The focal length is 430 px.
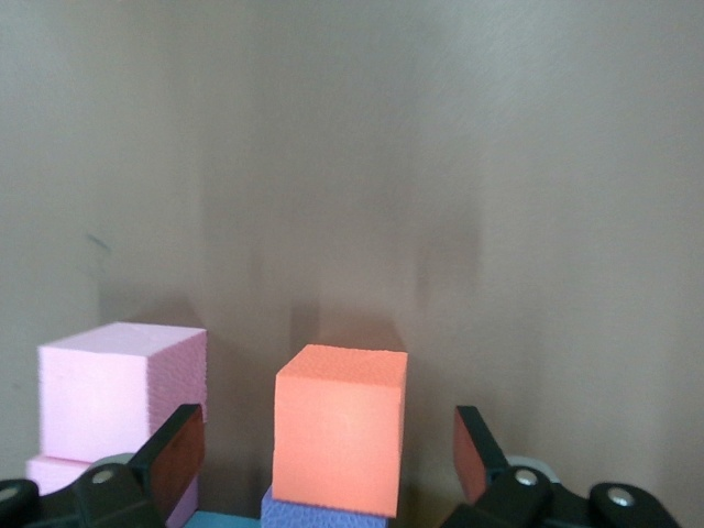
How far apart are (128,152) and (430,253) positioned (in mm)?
195

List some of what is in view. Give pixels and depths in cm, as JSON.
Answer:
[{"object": "orange cube", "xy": [338, 427], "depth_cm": 18.9}]

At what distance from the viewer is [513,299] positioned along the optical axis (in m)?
0.235

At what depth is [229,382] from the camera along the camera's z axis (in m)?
0.265

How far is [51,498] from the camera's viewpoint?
0.102 m

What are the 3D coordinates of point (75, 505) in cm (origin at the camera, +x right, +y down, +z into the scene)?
(-6.5, 5.5, 9.8)

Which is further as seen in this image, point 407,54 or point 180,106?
point 180,106

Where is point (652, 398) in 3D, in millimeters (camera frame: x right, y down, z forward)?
(160, 70, 227)

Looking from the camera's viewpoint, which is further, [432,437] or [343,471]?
[432,437]

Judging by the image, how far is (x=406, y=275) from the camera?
0.797 feet

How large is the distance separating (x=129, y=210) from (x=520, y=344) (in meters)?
0.248

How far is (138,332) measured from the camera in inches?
9.86

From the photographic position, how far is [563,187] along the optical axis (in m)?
0.226

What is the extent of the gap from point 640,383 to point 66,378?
0.985 ft

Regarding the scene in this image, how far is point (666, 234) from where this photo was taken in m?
0.220

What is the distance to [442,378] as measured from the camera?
0.244 m

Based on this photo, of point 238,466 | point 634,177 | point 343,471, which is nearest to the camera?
point 343,471

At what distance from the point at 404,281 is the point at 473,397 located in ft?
0.254
